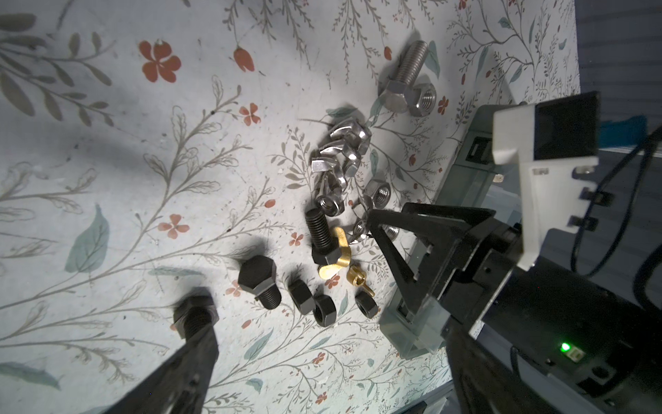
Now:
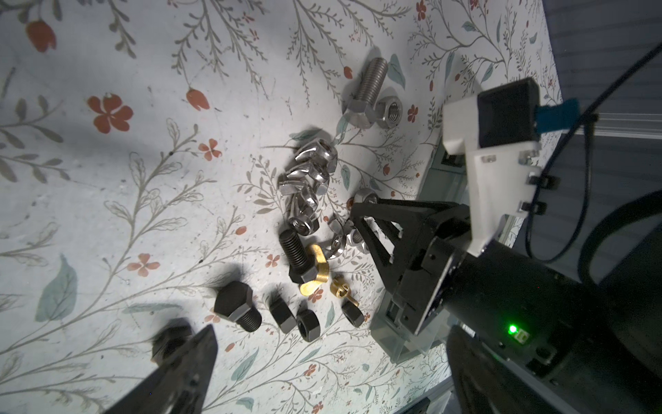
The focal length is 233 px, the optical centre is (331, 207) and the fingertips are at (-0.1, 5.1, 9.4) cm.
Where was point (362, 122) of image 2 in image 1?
[399, 105]
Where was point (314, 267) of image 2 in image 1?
[338, 250]
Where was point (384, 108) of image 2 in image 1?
[419, 95]
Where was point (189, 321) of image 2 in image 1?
[211, 292]
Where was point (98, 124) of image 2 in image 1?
[146, 70]
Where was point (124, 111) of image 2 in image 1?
[173, 62]
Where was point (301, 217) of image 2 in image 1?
[331, 195]
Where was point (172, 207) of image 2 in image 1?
[208, 169]
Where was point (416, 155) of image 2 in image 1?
[441, 149]
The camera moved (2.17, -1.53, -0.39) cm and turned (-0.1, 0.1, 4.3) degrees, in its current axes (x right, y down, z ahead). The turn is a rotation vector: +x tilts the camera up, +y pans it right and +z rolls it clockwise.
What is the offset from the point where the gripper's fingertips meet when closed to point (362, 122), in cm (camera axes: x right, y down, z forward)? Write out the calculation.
In image 1: (399, 105)
Lens distortion: small
Corrected for the turn = (399, 105) rotated by (0.1, -0.1, -4.3) degrees = (391, 100)
Disparity in x = 391 - 362 = 29 px
Pixels from centre = 391 - 331 = 60 px
Depth = (focal length * move right - pixels from centre * move ahead) / disparity = (233 * 2.17 - 60 * (-0.39)) / 29 = (505.61 - (-23.4)) / 29 = 529.01 / 29 = 18.2 cm
Right of the camera ~ 2.4 cm
Down from the camera ~ -6.2 cm
Offset = (right, down, depth) - fingertips = (2.4, -6.2, 18.2) - (-0.1, 5.1, 9.4) = (2.5, -11.3, 8.8) cm
If I closed now, would that point be between the fingertips? no
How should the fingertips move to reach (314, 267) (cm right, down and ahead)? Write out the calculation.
In image 1: (338, 250)
Lens distortion: small
Corrected for the turn = (338, 250) rotated by (0.1, -0.1, -4.3) degrees = (341, 249)
Disparity in x = 341 - 314 = 27 px
Pixels from centre = 341 - 331 = 10 px
Depth = (focal length * move right - pixels from centre * move ahead) / disparity = (233 * 2.17 - 10 * (-0.39)) / 27 = (505.61 - (-3.9)) / 27 = 509.51 / 27 = 18.9 cm
Right of the camera ~ -1.3 cm
Down from the camera ~ 4.6 cm
Offset = (right, down, depth) - fingertips = (-1.3, 4.6, 18.9) - (-0.1, 5.1, 9.4) = (-1.2, -0.5, 9.5) cm
If I closed now, would that point be between the fingertips? no
